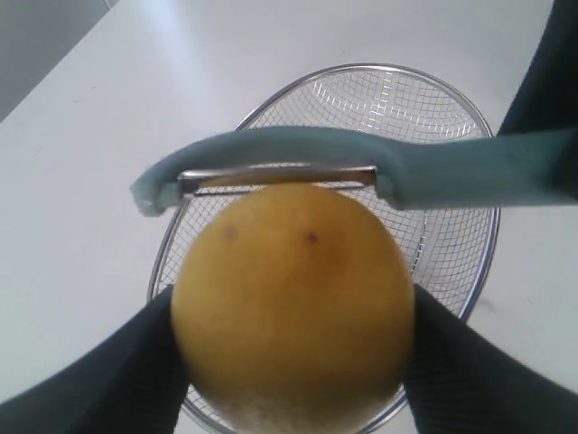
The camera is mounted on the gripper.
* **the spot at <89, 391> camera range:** 7.0 centimetres.
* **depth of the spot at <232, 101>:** 48.4 centimetres.
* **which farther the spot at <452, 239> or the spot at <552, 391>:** The spot at <452, 239>.
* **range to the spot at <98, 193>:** 44.6 centimetres.
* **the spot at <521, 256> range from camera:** 34.0 centimetres.
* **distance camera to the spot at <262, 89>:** 48.5 centimetres.
